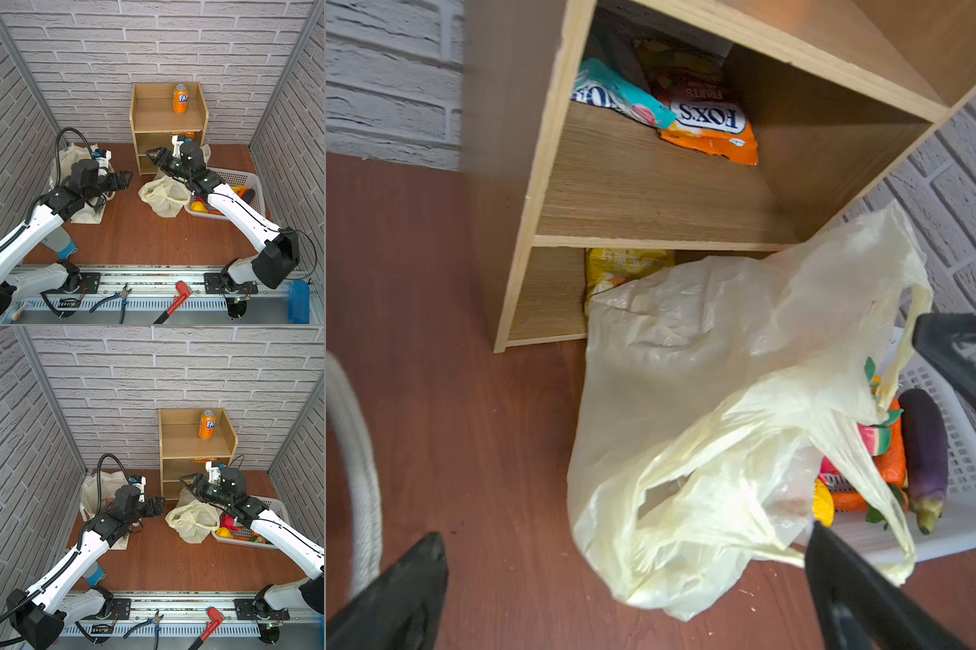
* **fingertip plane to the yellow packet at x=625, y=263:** 16.1 inches.
